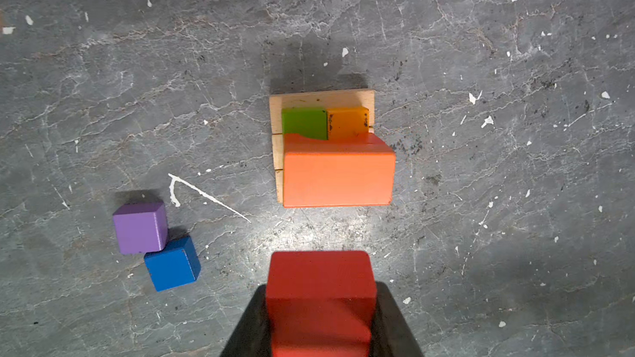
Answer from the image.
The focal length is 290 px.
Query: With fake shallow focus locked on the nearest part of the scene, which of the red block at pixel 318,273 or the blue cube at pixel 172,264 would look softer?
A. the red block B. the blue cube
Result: B. the blue cube
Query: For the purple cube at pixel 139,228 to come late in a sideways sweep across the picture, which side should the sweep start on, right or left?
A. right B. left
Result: A. right
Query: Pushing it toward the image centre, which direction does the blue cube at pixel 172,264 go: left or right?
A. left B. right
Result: B. right
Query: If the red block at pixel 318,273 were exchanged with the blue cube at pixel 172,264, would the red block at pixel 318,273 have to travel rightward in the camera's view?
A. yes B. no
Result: B. no
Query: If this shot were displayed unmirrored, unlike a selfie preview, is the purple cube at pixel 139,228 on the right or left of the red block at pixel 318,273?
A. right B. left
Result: B. left
